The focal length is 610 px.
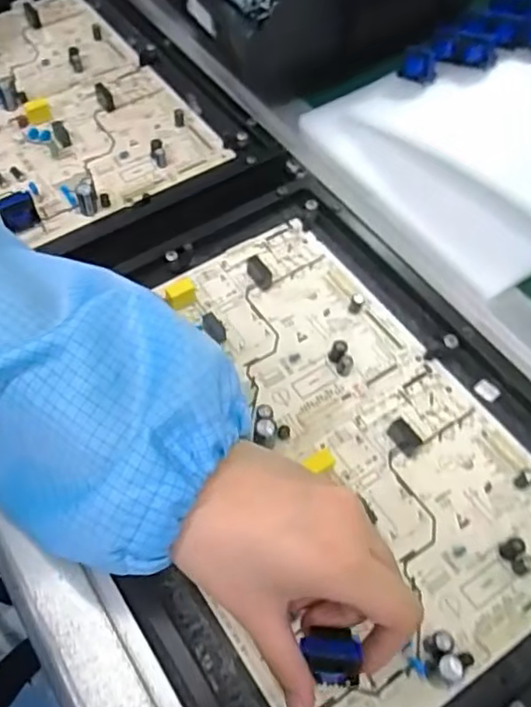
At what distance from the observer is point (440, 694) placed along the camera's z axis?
295mm

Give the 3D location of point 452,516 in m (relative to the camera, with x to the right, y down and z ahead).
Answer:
(0.101, 0.091, 0.344)

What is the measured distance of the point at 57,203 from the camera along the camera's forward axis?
44.8 centimetres

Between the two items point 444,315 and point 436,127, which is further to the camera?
point 436,127

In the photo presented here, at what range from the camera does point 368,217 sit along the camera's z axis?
45.5cm

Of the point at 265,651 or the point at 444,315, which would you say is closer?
the point at 265,651

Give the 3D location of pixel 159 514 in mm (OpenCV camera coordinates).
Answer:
(-41, 61, 225)

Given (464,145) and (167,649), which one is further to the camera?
(464,145)

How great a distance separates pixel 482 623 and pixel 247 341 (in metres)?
0.205

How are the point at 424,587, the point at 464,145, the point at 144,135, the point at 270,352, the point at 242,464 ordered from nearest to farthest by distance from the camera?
the point at 242,464 → the point at 424,587 → the point at 270,352 → the point at 464,145 → the point at 144,135

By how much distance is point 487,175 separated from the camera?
17.21 inches

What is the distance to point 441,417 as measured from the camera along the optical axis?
0.377m

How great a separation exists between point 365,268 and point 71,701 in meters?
0.319

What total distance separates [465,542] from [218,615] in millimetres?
138

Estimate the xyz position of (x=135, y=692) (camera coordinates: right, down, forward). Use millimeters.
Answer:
(-62, 159, 274)

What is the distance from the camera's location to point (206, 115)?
510 mm

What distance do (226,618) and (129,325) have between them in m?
0.159

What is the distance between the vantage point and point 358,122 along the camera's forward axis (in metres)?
0.475

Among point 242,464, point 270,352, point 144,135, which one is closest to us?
point 242,464

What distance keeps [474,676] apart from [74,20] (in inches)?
24.11

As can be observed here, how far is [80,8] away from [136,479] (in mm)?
537

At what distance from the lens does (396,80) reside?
0.487 meters

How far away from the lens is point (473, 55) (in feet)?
1.515
